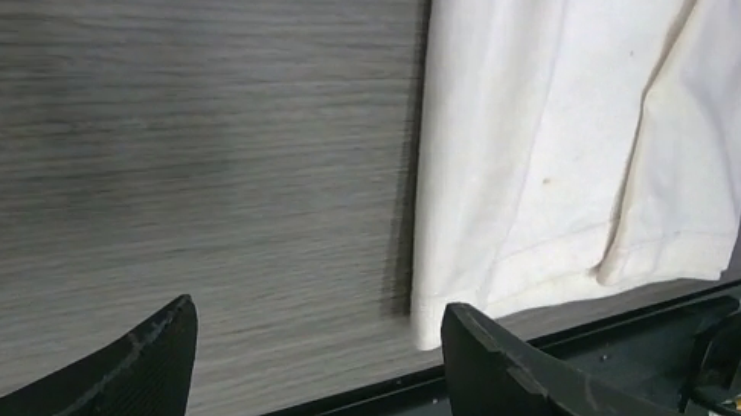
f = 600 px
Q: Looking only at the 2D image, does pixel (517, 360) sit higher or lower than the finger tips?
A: Lower
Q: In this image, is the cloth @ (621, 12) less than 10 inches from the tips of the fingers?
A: Yep
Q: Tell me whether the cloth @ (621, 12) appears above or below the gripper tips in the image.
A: Above
